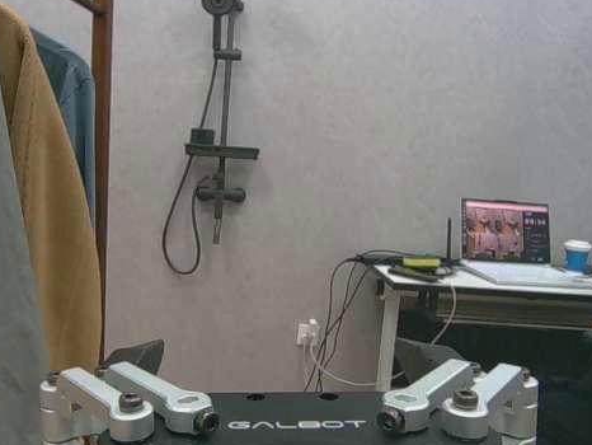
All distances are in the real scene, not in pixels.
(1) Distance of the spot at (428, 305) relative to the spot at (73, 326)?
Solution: 4.1 ft
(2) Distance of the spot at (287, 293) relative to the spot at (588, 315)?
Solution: 3.5 ft
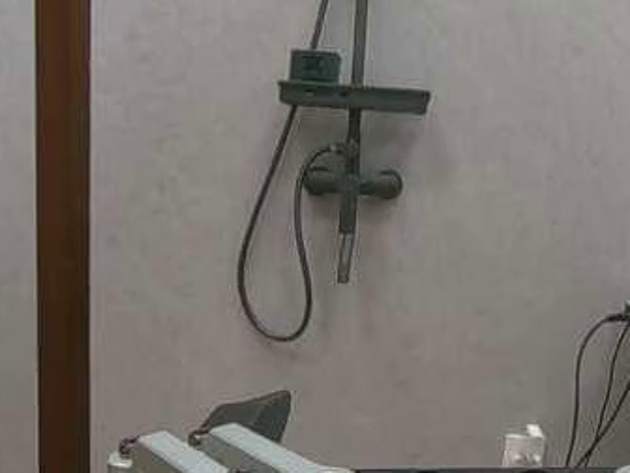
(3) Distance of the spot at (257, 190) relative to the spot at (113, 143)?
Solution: 1.0 ft
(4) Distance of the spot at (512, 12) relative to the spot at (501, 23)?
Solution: 0.1 ft
